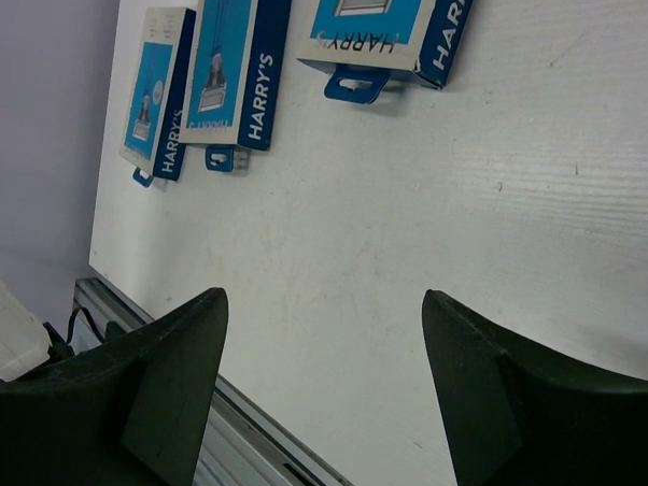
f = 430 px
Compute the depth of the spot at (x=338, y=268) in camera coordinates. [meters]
The camera is 0.32 meters from the spot at (x=338, y=268).
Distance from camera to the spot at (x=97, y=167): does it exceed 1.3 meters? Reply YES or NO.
NO
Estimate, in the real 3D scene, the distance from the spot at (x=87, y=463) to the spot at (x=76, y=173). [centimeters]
My estimate is 80 centimeters.
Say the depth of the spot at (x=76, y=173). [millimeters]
The spot at (x=76, y=173) sits about 738 millimeters away.
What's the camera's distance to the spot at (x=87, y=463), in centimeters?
Depth: 7 centimeters.
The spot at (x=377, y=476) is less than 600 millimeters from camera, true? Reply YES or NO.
YES
